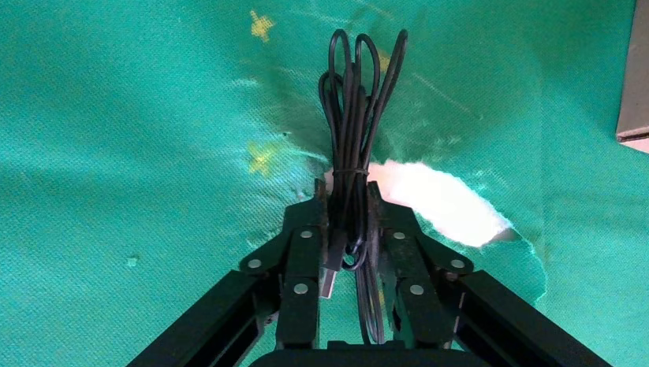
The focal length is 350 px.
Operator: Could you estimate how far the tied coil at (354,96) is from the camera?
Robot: 16.0 cm.
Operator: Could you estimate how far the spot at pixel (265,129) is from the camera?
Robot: 16.4 cm.
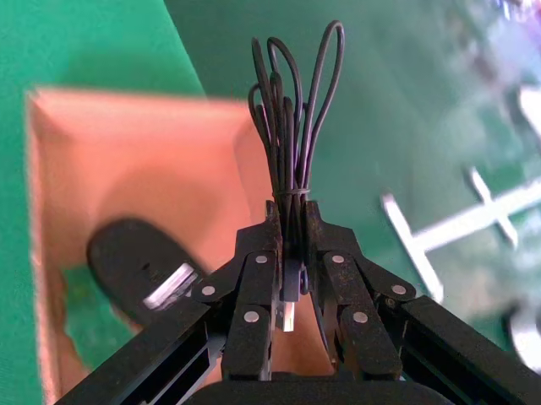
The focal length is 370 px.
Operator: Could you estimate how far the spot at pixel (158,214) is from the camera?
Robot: 28.5 cm.
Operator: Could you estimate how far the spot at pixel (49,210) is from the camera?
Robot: 24.6 cm.
